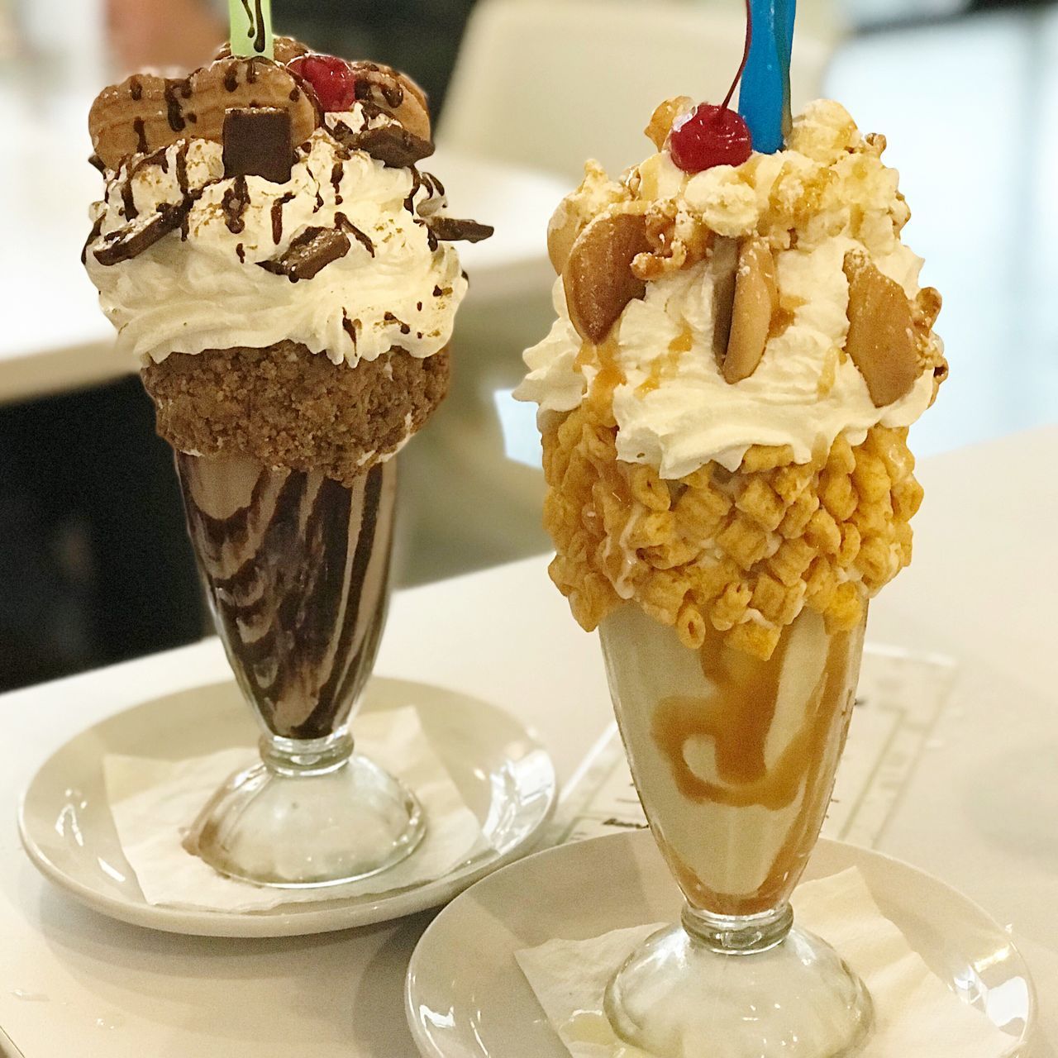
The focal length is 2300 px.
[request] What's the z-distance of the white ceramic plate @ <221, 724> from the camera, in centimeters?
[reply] Looks like 82.0 cm.
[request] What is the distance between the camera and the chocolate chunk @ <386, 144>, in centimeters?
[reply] Its depth is about 68.1 cm.
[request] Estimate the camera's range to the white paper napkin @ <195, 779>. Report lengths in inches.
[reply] About 30.9 in.
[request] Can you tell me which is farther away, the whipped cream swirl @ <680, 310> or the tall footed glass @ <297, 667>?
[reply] The tall footed glass is further away.
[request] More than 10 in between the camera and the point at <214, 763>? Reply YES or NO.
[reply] YES
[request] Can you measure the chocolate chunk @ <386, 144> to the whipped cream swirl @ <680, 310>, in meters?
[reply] Straight line: 0.143 m.
